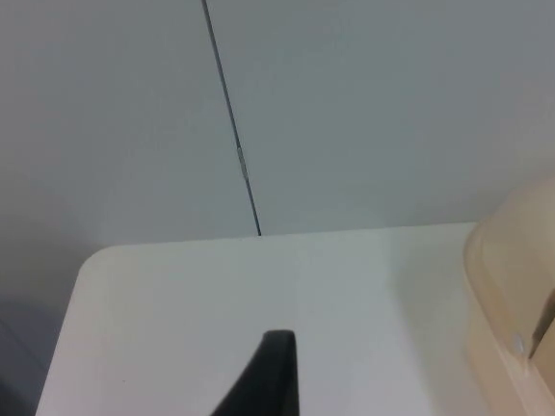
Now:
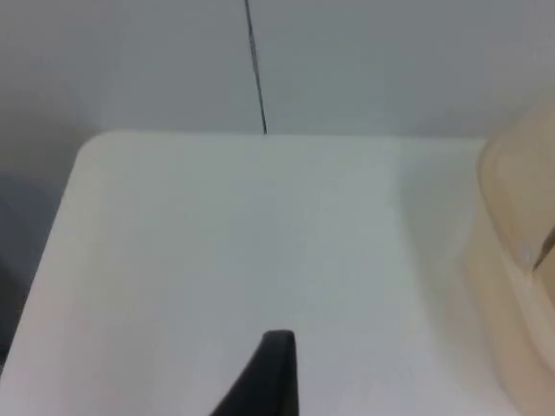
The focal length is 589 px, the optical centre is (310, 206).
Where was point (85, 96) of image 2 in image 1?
[84, 216]
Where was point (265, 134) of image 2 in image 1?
[259, 236]
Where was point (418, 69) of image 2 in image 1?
[399, 166]
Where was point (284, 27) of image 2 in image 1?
[269, 139]
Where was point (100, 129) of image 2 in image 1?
[100, 245]
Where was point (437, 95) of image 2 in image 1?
[421, 187]
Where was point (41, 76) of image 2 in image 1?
[42, 201]
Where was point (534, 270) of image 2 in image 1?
[529, 357]
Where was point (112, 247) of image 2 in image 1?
[114, 363]
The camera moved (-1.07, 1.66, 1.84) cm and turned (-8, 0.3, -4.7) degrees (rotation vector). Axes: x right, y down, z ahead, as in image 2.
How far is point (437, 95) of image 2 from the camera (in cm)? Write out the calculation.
In image 1: (421, 187)
Lens distortion: small
Corrected for the turn = (421, 187) rotated by (8, -0.3, 4.7) degrees = (424, 113)
Shift in y = 113 − 95 = 18 px
Pixels from centre = 113 − 206 = -93 px
Depth = (focal length × move down − pixels from centre × move ahead) ÷ shift = (589 × 1.66 − (-93) × 1.84) ÷ 18 = (977.74 − (-171.12)) ÷ 18 = 1148.86 ÷ 18 = 63.8 cm
